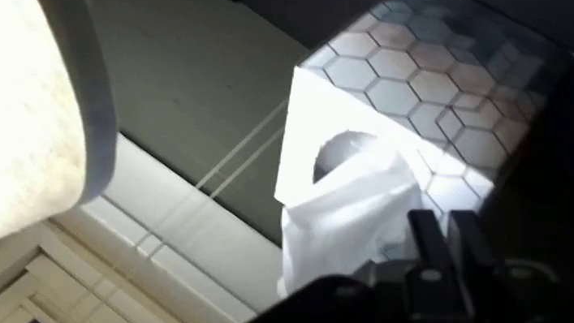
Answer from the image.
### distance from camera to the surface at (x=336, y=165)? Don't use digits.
thirty-two centimetres

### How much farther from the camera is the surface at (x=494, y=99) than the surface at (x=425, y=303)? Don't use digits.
nineteen centimetres

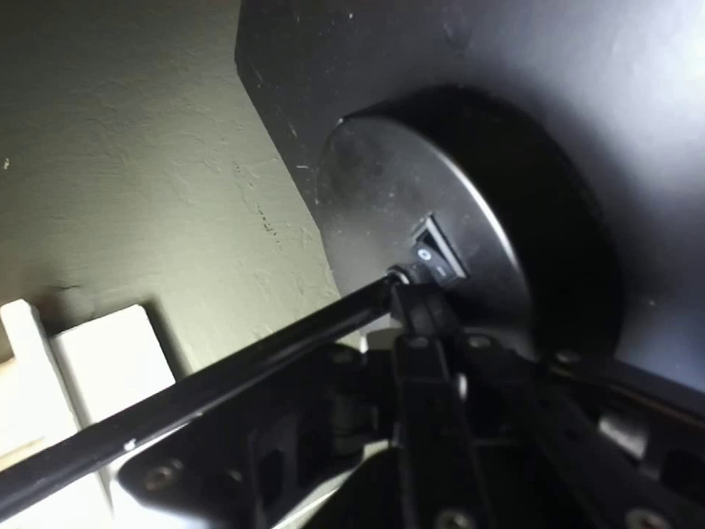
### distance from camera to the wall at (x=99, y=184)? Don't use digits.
thirty-nine centimetres

